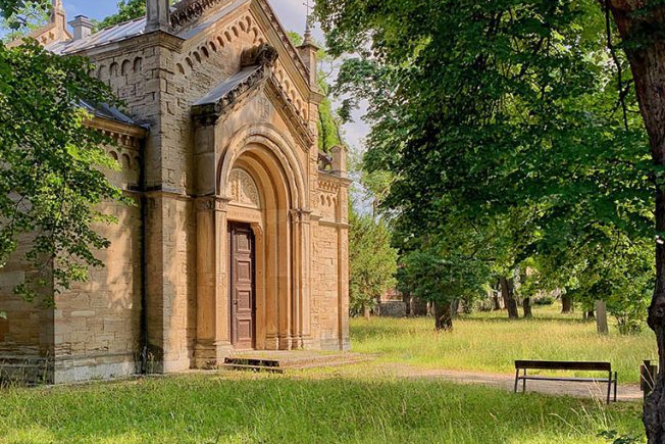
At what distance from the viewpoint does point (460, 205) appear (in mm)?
8158

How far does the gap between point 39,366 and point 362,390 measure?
614 centimetres

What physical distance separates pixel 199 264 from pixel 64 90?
310 inches

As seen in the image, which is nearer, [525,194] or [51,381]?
[525,194]

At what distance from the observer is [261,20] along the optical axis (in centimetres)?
1885

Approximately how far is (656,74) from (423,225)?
3205mm

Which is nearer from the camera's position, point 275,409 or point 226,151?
point 275,409

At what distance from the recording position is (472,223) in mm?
8469

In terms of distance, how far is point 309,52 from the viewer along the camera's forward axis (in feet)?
68.4

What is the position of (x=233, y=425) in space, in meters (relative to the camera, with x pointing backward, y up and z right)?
(-9.24, -2.48, -1.22)

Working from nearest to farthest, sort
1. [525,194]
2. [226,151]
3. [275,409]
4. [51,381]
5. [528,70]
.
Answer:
[525,194]
[528,70]
[275,409]
[51,381]
[226,151]

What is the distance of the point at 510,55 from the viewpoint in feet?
23.3

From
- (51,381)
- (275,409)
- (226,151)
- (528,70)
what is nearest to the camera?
(528,70)

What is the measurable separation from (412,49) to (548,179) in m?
3.61

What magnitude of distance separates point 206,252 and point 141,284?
5.13 ft

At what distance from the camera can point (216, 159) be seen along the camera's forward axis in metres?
16.1

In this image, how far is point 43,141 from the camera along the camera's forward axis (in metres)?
8.11

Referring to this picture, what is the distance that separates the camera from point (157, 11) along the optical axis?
15595 mm

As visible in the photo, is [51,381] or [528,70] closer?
[528,70]

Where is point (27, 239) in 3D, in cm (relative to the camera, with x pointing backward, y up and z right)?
(-1421, -34, -592)

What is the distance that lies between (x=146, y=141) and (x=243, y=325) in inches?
205

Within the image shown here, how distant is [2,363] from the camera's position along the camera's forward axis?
1411 cm

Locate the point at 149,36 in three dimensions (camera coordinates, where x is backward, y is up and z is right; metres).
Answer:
(-15.31, 3.87, -3.81)
